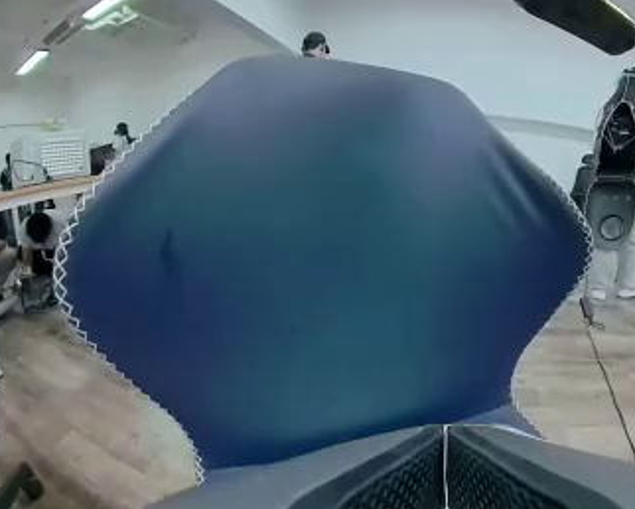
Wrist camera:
(1) At what distance from the camera does the spot at 352,77 appear?
1. 13.9 centimeters
2. 25.1 centimeters
3. 45.3 centimeters
Solution: 2
(2) Please report the distance between the lens and the spot at 521,109.
1. 456.1 centimeters
2. 136.5 centimeters
3. 249.5 centimeters
4. 833.8 centimeters
Solution: 3
(3) Compare the spot at 397,340 with the spot at 448,20: which one is closer to the camera?
1. the spot at 448,20
2. the spot at 397,340
Solution: 2
(4) Taking depth into account, what's the distance between the spot at 456,22 and the spot at 397,340?
1. 525.4 centimeters
2. 364.8 centimeters
3. 756.7 centimeters
Solution: 2
(5) Tell me the distance from the viewpoint to the spot at 438,283.
1. 25.1 centimeters
2. 16.3 centimeters
Solution: 1
